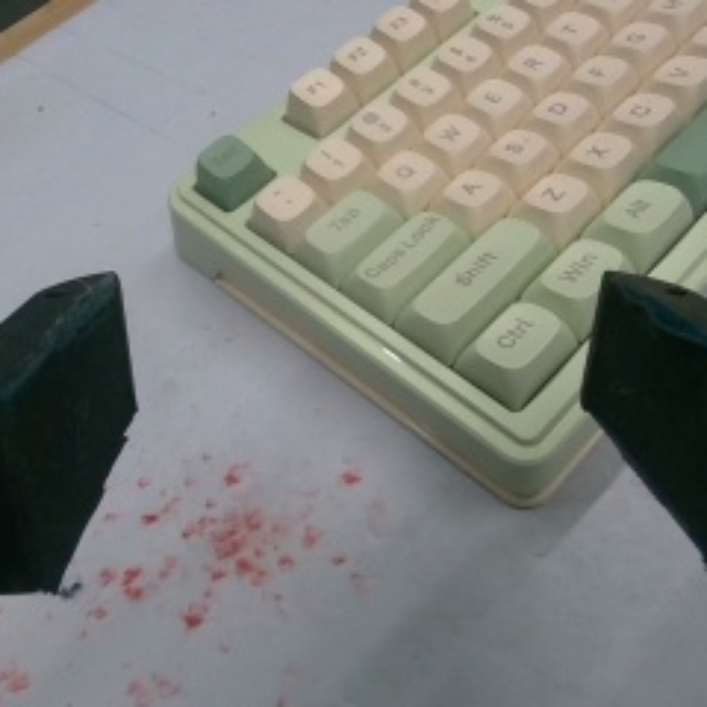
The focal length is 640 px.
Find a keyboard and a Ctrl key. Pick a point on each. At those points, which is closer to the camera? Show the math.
Keyboard: at (519, 145), depth ≈ 17.3 cm
Ctrl key: at (522, 346), depth ≈ 13.8 cm
Depths: 13.8 < 17.3
Answer: Ctrl key
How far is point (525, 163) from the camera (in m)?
0.168
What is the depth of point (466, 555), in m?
0.145
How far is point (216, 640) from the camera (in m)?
0.146
